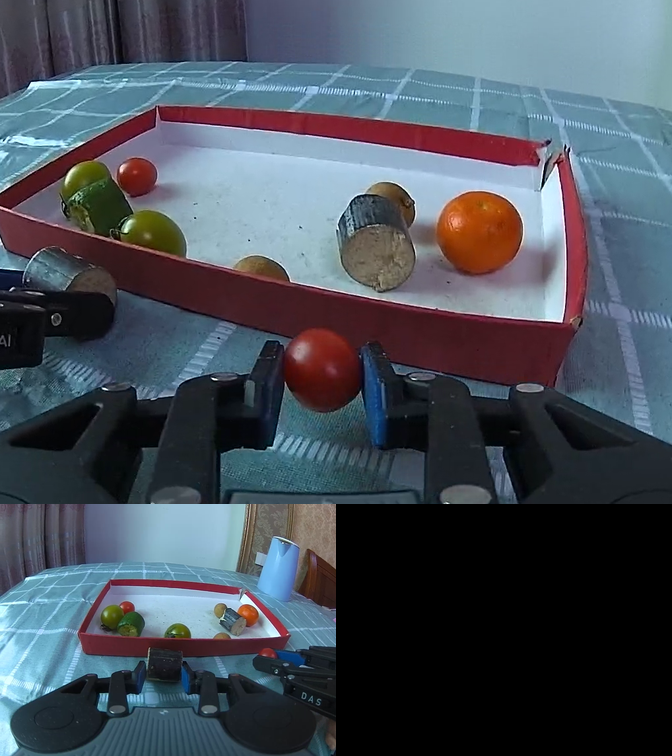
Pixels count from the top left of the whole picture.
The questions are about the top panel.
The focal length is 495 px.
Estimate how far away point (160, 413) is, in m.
0.089
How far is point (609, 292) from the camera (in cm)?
22.4
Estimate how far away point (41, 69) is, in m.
0.903
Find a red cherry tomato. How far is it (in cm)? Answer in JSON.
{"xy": [322, 369], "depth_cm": 12.6}
